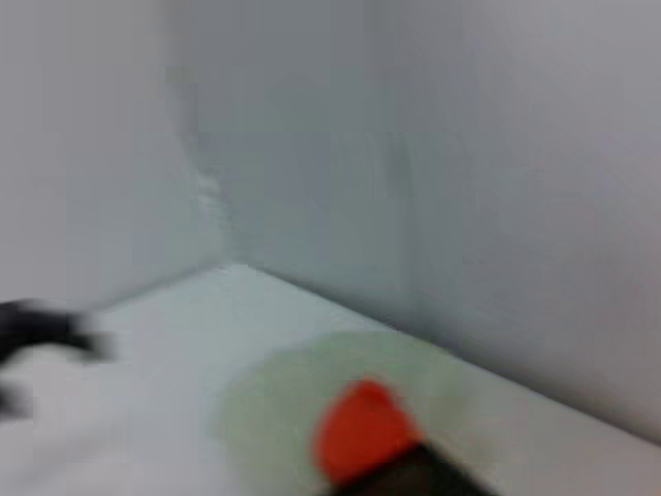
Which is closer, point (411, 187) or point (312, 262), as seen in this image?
point (411, 187)

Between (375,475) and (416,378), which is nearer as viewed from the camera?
(375,475)

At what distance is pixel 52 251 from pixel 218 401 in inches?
15.69

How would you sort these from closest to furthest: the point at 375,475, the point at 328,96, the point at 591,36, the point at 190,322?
the point at 375,475 < the point at 591,36 < the point at 328,96 < the point at 190,322

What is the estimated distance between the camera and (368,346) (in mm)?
609

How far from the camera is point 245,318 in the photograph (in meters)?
0.792

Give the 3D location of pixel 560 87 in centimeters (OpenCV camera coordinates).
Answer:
(16.3, -11.9, 46.1)

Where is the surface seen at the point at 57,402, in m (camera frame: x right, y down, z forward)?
(-0.298, 0.163, 0.672)

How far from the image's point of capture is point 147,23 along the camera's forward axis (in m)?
0.863

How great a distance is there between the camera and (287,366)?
0.606 metres

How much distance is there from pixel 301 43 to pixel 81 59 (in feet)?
1.181

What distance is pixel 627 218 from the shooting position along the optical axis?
464mm

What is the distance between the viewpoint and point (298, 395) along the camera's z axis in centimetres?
59.3

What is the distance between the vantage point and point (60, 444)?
1.977 feet

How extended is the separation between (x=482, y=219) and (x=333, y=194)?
0.681 feet

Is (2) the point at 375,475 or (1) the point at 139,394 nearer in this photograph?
(2) the point at 375,475

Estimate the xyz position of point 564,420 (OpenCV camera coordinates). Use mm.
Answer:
(193, 145, 537)

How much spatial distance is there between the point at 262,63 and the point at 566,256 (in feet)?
1.315

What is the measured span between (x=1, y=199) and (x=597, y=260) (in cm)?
71.9

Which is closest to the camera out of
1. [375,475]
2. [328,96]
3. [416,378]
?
[375,475]

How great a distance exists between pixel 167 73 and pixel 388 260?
1.427 ft

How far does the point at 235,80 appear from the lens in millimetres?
768

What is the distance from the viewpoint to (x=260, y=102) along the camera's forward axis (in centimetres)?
75.2
